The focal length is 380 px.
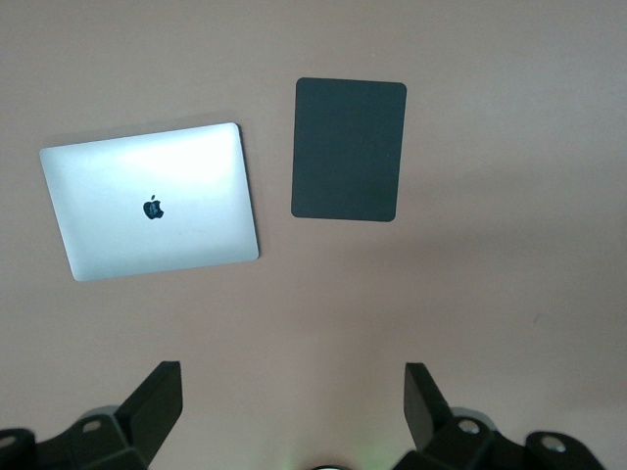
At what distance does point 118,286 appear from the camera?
0.622 meters

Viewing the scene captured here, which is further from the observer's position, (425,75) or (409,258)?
(409,258)

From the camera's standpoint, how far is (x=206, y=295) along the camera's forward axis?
2.059 ft

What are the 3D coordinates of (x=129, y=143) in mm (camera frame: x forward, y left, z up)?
(568, 281, 144)

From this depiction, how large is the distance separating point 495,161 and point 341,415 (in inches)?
19.87

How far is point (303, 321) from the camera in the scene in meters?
0.639

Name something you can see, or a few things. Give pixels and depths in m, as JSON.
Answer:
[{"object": "closed silver laptop", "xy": [152, 202], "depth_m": 0.586}]

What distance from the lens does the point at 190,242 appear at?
0.601 m

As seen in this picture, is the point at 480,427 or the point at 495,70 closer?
the point at 480,427

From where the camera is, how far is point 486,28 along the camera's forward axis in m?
0.547

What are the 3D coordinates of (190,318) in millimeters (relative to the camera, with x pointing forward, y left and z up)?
(636, 212, -133)

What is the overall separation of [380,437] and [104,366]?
506 millimetres

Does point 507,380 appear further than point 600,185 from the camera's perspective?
Yes

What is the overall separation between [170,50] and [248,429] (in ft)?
2.097

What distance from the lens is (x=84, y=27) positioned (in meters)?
0.540

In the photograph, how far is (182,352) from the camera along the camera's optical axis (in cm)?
64.9

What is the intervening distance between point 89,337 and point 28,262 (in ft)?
0.508

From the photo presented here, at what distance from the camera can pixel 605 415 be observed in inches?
26.99
